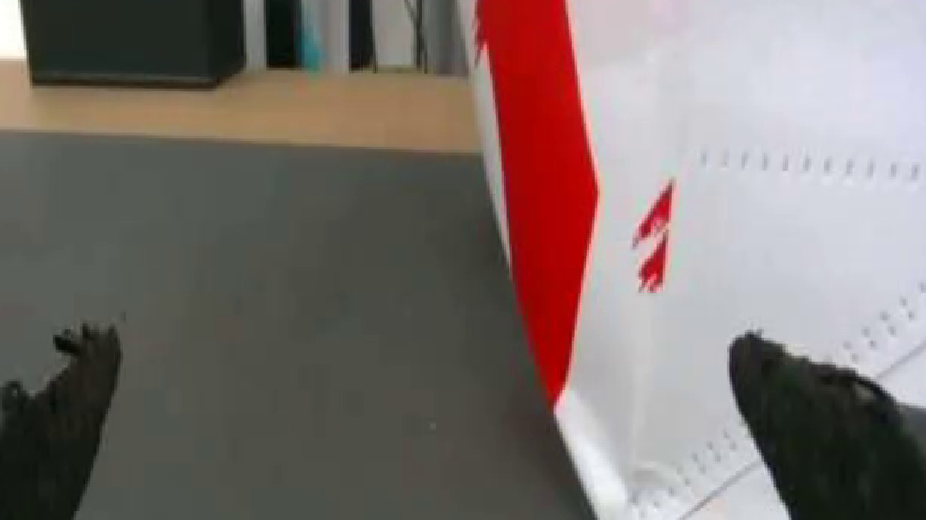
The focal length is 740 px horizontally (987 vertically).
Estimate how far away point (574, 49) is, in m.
0.216
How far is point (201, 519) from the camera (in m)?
0.256
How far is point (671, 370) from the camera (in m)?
0.221
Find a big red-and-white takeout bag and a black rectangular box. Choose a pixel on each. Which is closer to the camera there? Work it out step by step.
Big red-and-white takeout bag: pixel (785, 37), depth ~ 18.8 cm
Black rectangular box: pixel (113, 17), depth ~ 74.2 cm
Comparison: 18.8 < 74.2
Closer to the camera: big red-and-white takeout bag
